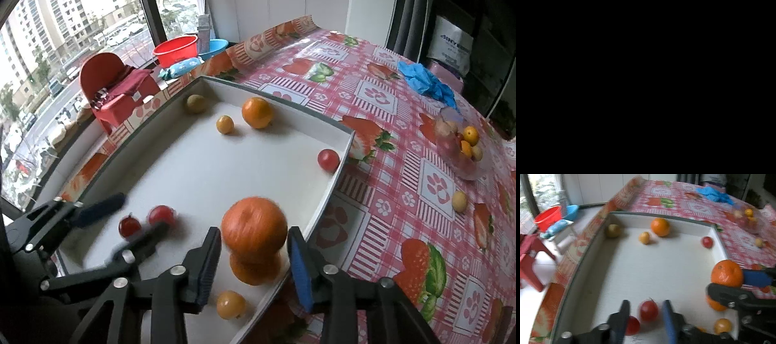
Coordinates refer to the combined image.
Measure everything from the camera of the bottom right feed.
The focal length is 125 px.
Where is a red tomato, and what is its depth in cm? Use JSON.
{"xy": [649, 311], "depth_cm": 12.6}
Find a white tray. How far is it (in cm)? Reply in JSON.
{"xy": [666, 267], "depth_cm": 18.7}
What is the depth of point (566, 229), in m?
0.916
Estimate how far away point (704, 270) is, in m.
0.186
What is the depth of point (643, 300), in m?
0.155
